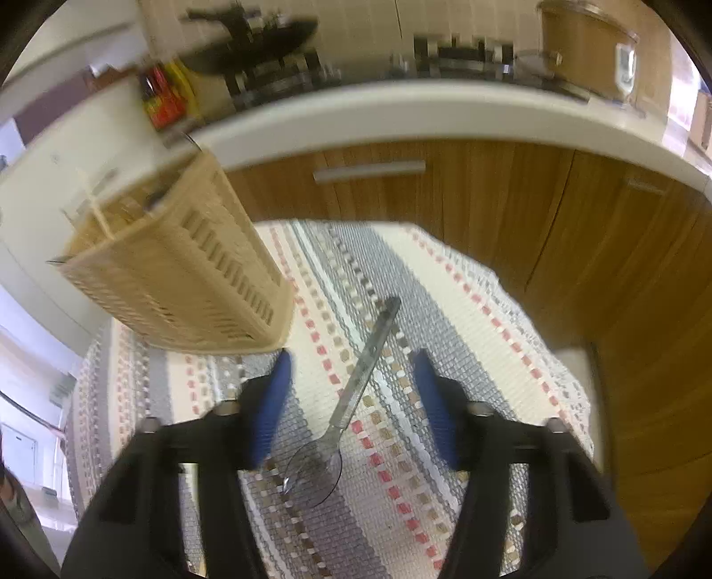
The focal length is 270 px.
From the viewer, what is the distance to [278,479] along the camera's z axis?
0.154 metres

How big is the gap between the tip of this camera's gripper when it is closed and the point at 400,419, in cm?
6.8

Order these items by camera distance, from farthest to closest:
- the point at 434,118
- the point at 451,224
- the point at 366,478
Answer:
1. the point at 451,224
2. the point at 434,118
3. the point at 366,478

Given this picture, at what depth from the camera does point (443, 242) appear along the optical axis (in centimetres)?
43.2

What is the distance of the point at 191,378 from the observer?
214mm

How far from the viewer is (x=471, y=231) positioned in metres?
0.407

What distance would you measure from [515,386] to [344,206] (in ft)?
1.047

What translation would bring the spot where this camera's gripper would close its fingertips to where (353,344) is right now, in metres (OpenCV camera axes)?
(-0.002, 0.004, 0.074)

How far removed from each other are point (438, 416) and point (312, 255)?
0.211m

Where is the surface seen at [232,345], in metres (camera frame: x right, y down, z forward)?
(-0.105, 0.048, 0.217)

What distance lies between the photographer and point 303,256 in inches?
10.48

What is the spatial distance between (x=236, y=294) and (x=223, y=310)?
20 millimetres

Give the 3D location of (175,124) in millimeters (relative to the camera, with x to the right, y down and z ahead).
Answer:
(-556, -515, 598)

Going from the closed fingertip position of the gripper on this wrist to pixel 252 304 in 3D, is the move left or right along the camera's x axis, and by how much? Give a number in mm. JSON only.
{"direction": "left", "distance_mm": 70}

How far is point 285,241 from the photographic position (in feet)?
0.930

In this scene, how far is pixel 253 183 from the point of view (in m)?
0.352

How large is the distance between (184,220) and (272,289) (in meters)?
0.099

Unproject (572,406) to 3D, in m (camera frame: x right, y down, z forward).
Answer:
(0.161, 0.086, 0.140)

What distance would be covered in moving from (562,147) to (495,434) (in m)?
0.387

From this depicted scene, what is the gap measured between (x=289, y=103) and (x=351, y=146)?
12.4 cm

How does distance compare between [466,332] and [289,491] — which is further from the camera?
[466,332]

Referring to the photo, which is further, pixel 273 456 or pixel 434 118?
pixel 434 118

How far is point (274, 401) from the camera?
0.082 metres

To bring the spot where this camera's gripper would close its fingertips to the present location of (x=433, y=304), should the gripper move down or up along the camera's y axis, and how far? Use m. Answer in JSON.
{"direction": "up", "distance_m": 0.025}

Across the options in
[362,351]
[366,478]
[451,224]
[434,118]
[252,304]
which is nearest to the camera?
[366,478]

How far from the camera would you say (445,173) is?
1.063ft

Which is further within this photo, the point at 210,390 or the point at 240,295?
the point at 210,390
